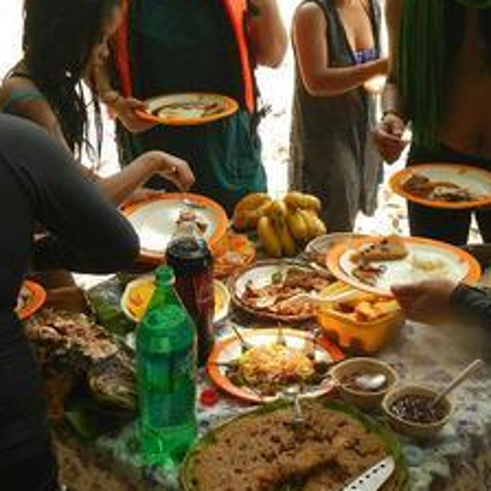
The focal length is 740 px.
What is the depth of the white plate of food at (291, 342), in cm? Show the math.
Opposite edges: (207, 361), (339, 361)
Actual size ≈ 35.7 cm
Size in the image = 339 - 207 = 132 px
Distance from the camera = focal length * actual size / size in the image = 740 * 35.7 / 132 = 200.1 cm
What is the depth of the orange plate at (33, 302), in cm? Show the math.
Opposite edges: (38, 282), (23, 320)
Actual size ≈ 12.0 cm
Size in the image = sqrt((38 - 23)^2 + (320 - 282)^2) = 41 px
Distance from the camera = focal length * actual size / size in the image = 740 * 12.0 / 41 = 216.6 cm
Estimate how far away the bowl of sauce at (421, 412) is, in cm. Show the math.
Opposite edges: (381, 409), (451, 409)
Actual size ≈ 17.1 cm
Size in the image = 451 - 381 = 70 px
Distance from the camera = focal length * actual size / size in the image = 740 * 17.1 / 70 = 180.8 cm
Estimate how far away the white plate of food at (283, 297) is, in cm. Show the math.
Opposite edges: (235, 278), (332, 284)
Actual size ≈ 31.3 cm
Size in the image = sqrt((332 - 235)^2 + (284 - 278)^2) = 97 px
Distance from the camera = focal length * actual size / size in the image = 740 * 31.3 / 97 = 238.8 cm
